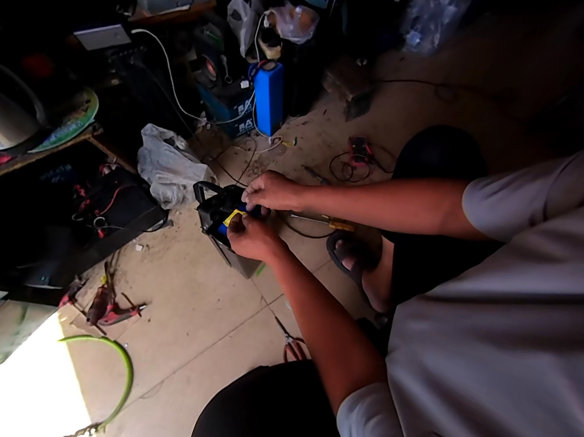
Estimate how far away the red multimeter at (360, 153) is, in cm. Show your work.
Endpoints: (360, 136), (360, 166)
Real span ≈ 12.1 cm
Span in pixels = 166 − 136 = 30 px
Focal length ≈ 250 px
Depth = focal length × real span / span in pixels = 250 × 12.1 / 30 = 100.8 cm
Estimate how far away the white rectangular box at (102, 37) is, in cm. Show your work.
Endpoints: (79, 41), (126, 32)
Real span ≈ 12.7 cm
Span in pixels = √((126 − 79)² + (41 − 32)²) = 48 px
Depth = focal length × real span / span in pixels = 250 × 12.7 / 48 = 66.1 cm
